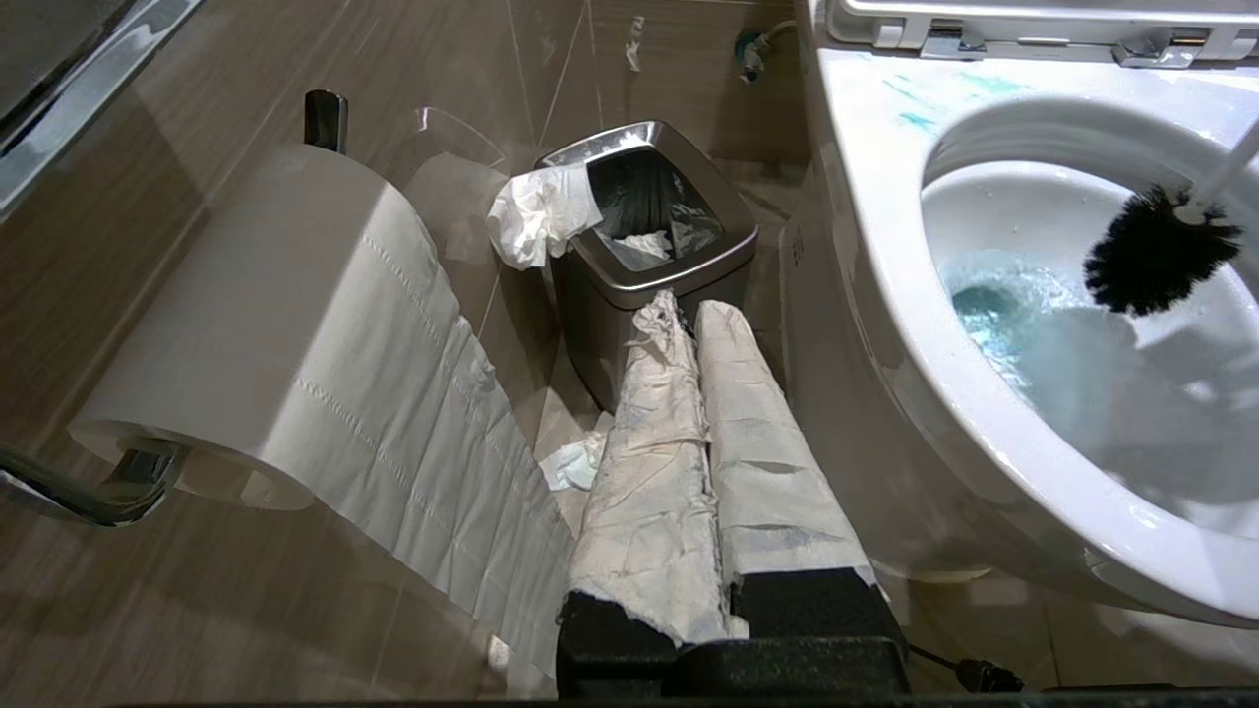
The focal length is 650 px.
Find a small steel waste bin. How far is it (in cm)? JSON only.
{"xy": [666, 198], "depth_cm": 72.9}
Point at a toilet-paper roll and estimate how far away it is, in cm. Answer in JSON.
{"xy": [299, 365], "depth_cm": 18.3}
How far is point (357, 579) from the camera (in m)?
0.40
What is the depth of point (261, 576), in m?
0.31
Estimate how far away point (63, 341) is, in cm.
20.7
